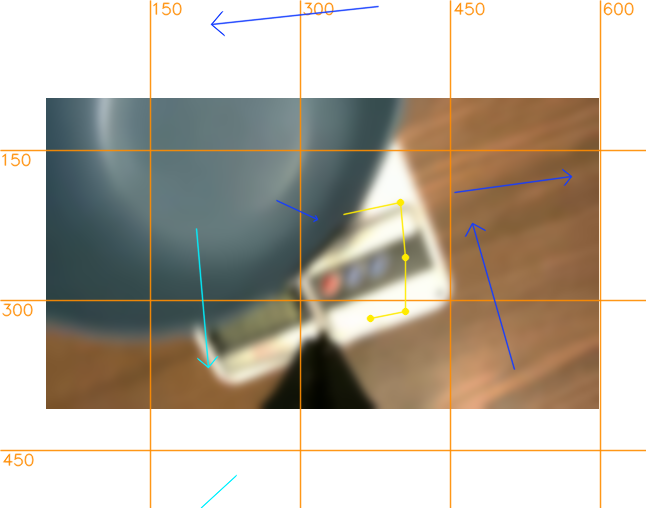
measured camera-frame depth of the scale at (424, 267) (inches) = 6.1
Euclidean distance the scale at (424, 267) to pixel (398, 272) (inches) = 0.6
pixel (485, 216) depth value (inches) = 6.5
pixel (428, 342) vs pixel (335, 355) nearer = pixel (335, 355)
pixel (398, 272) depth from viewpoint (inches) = 6.2
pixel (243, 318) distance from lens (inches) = 6.6
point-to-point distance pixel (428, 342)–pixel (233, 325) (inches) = 4.8
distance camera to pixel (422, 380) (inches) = 7.0
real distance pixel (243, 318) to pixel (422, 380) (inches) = 4.7
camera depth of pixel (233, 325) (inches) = 6.7
